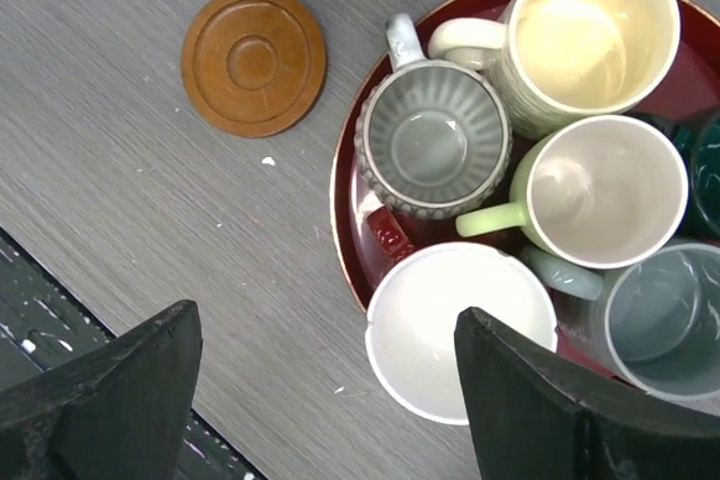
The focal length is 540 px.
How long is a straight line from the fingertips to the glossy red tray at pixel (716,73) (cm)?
36.4

